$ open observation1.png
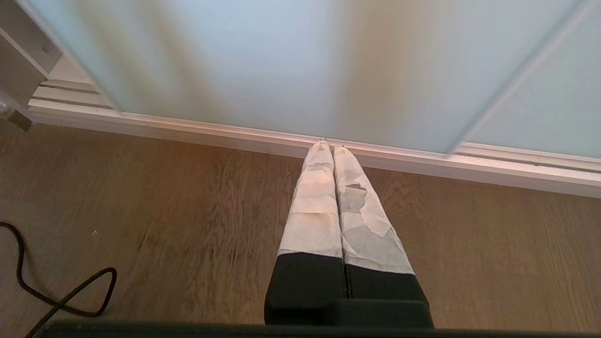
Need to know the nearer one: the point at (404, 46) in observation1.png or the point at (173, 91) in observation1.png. the point at (404, 46) in observation1.png
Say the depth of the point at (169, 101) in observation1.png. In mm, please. 700 mm
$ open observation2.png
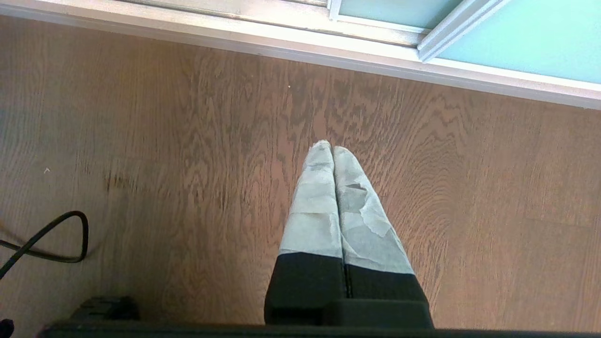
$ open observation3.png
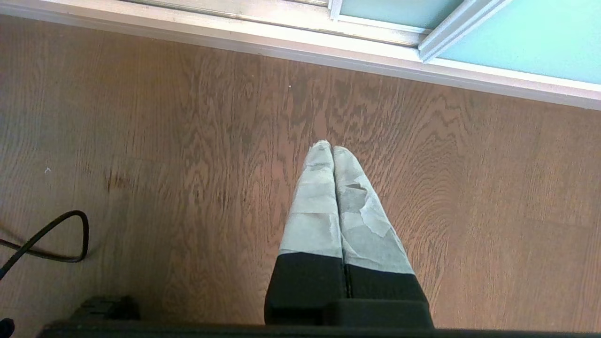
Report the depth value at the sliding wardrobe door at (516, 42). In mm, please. 382 mm
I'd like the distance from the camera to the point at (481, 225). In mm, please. 582 mm
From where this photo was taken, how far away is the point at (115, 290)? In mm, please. 585 mm
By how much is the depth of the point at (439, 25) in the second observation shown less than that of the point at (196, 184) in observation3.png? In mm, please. 169 mm
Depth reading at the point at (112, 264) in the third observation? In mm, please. 582 mm
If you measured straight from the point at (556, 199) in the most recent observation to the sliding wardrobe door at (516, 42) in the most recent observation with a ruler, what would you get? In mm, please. 370 mm
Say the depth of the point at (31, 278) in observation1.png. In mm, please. 668 mm
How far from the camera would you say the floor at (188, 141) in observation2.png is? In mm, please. 568 mm
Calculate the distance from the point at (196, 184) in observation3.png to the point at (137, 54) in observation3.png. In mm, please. 267 mm
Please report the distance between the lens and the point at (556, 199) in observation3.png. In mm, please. 580 mm
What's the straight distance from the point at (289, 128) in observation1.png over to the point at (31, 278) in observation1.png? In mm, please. 676 mm
